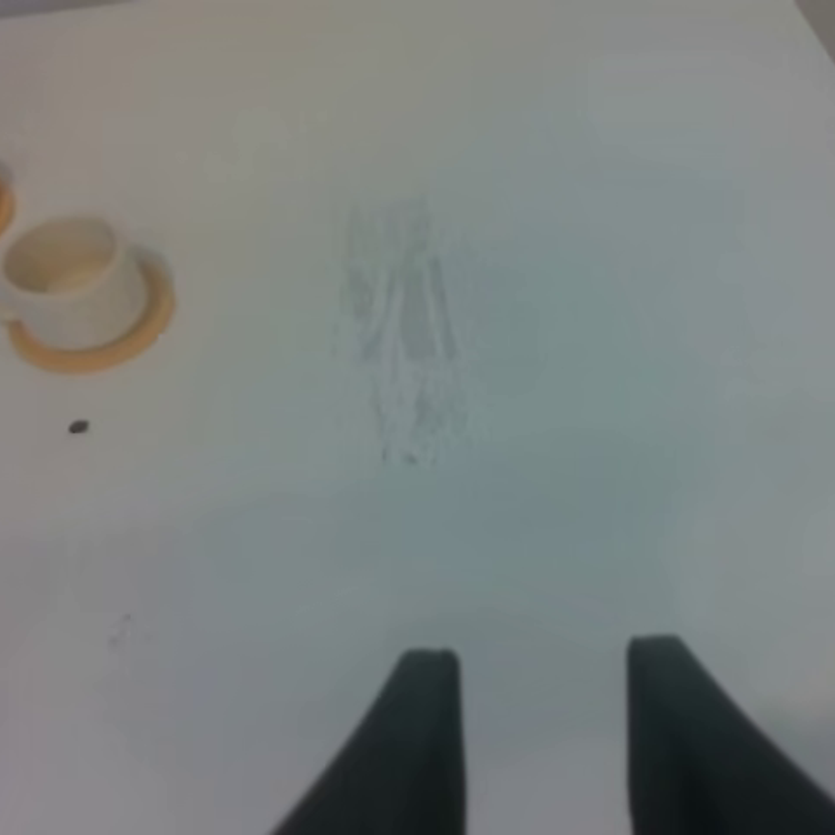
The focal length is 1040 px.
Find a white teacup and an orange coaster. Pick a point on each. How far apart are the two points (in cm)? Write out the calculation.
White teacup: at (46, 273), depth ≈ 47.6 cm
Orange coaster: at (93, 360), depth ≈ 47.0 cm
Gap in the image plane ≈ 4.6 cm
Depth gap = 47.6 - 47.0 = 0.6 cm
Straight-line distance = √(gap in the image plane² + depth gap²) = √(4.6² + 0.6²) = 4.6 cm
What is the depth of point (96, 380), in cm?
47.0
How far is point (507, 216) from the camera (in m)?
0.532
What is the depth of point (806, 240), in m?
0.513
